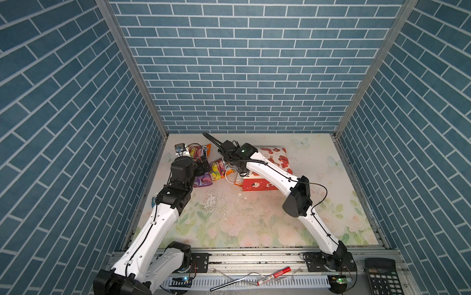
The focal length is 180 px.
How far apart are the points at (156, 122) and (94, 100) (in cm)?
50.3
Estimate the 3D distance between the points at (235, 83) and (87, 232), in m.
0.908
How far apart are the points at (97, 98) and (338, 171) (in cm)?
123.1
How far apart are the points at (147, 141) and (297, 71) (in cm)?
93.1
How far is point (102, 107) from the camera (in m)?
0.723
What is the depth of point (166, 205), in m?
0.516
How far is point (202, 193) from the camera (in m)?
0.966
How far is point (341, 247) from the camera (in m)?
0.661
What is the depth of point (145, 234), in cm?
45.3
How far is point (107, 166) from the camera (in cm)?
74.5
